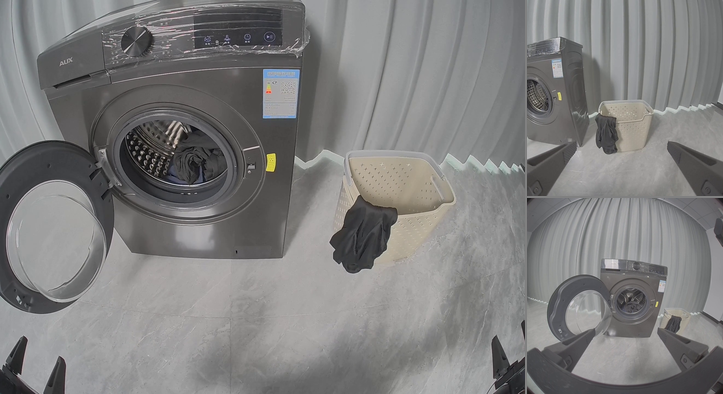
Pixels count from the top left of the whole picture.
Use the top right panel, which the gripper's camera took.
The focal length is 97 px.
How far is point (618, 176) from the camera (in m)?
0.526
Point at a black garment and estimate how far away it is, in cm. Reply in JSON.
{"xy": [606, 133], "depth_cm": 57.3}
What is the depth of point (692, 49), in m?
1.041
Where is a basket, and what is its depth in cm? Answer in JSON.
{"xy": [629, 122], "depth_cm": 63.6}
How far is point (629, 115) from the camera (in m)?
0.894
